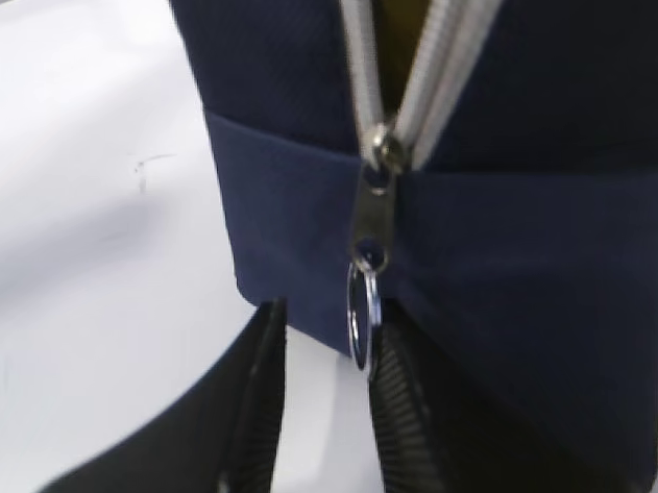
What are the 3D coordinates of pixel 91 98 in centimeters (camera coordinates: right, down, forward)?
(-16.4, -10.2, 35.3)

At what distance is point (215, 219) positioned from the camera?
251 millimetres

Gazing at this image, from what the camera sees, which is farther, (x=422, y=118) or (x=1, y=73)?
(x=1, y=73)

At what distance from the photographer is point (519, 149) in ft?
0.285

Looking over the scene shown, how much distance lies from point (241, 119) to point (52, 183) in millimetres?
220

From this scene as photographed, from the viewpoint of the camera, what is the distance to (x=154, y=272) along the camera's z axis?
23.3 centimetres

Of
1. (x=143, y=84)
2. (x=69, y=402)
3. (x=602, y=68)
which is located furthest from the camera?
(x=143, y=84)

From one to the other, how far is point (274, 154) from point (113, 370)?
0.432 feet

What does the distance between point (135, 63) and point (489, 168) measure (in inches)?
14.41

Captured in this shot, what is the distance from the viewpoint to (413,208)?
10.0 cm

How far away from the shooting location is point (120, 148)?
30.3cm

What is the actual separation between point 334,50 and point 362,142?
0.018 meters

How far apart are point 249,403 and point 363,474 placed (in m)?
0.099

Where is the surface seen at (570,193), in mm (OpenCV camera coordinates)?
(43, -9, 91)

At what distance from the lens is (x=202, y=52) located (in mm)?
103

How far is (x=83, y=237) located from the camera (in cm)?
25.5

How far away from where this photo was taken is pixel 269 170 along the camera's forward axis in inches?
4.70

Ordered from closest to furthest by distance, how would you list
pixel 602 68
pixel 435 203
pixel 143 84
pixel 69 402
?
pixel 602 68, pixel 435 203, pixel 69 402, pixel 143 84

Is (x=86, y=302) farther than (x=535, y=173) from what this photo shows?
Yes

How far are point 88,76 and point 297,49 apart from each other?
0.349 meters

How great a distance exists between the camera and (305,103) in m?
0.098

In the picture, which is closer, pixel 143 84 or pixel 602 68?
pixel 602 68

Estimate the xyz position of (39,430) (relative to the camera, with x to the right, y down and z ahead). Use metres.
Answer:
(-0.104, 0.066, 0.189)
